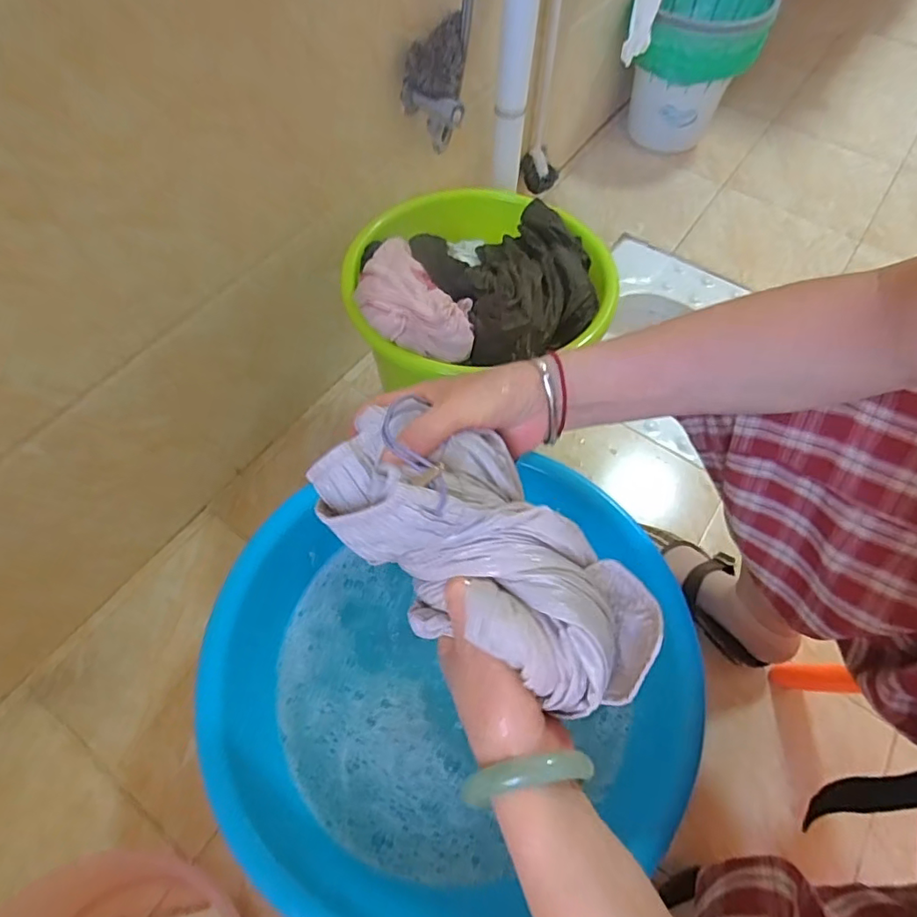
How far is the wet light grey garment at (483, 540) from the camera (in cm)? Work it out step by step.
Endpoints: (355, 420), (629, 703)
True size ≈ 22.6 cm
Apparent size = √((629 - 355)² + (703 - 420)²) = 394 px
Focal length ≈ 550 px
Distance = focal length × true size / apparent size = 550 × 22.6 / 394 = 31.5 cm
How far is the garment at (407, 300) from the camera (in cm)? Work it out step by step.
Endpoints: (366, 261), (468, 358)
True size ≈ 14.9 cm
Apparent size = √((468 - 366)² + (358 - 261)²) = 141 px
Distance = focal length × true size / apparent size = 550 × 14.9 / 141 = 58.1 cm
